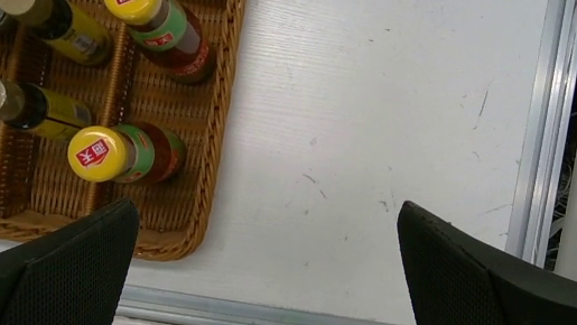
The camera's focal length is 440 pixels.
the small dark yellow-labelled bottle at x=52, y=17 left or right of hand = left
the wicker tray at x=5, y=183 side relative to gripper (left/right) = left
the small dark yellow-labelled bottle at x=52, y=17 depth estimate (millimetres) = 319
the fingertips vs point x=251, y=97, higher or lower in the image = lower
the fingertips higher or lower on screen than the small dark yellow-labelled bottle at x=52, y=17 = lower
